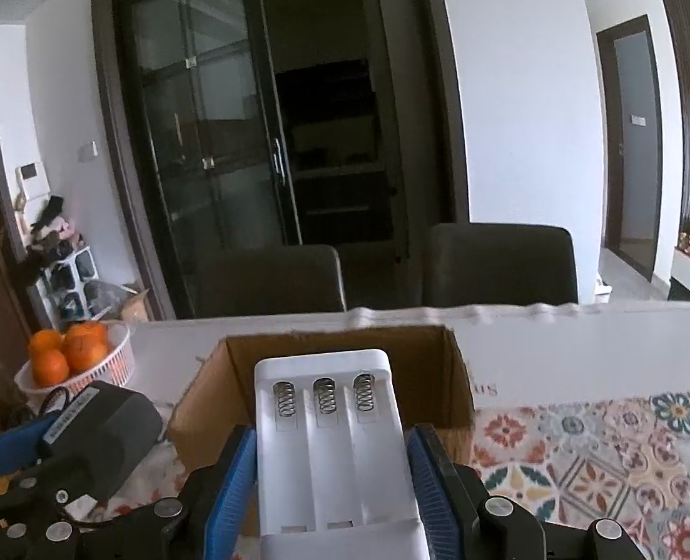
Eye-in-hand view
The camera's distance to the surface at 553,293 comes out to 2.7 feet.
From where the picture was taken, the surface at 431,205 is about 5.5 feet away.
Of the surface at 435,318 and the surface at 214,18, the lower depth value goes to the surface at 435,318.
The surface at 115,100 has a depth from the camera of 4.9 feet.
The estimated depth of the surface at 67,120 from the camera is 4.9 feet.
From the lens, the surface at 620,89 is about 8.4 feet away.
